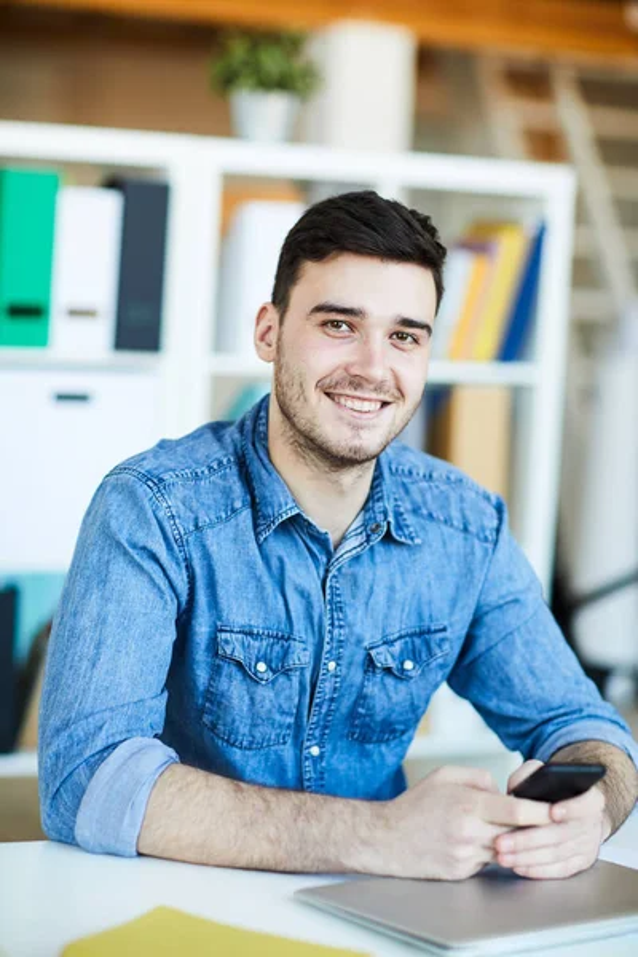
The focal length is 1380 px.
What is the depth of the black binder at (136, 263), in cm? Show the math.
Edge pixels: (136, 178), (136, 352)
True span ≈ 36.5 cm
Apparent span = 352 - 178 = 174 px
Distance = focal length × true span / apparent span = 1380 × 36.5 / 174 = 289.5 cm
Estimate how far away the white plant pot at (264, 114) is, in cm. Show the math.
Edge pixels: (229, 107), (300, 107)
True span ≈ 16.3 cm
Apparent span = 300 - 229 = 71 px
Distance = focal length × true span / apparent span = 1380 × 16.3 / 71 = 316.8 cm
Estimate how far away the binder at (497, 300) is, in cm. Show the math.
Edge pixels: (510, 224), (485, 361)
True span ≈ 32.6 cm
Apparent span = √((510 - 485)² + (361 - 224)²) = 139 px
Distance = focal length × true span / apparent span = 1380 × 32.6 / 139 = 323.7 cm
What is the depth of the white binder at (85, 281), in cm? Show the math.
Edge pixels: (91, 187), (80, 357)
True span ≈ 35.7 cm
Apparent span = √((91 - 80)² + (357 - 187)²) = 170 px
Distance = focal length × true span / apparent span = 1380 × 35.7 / 170 = 289.8 cm
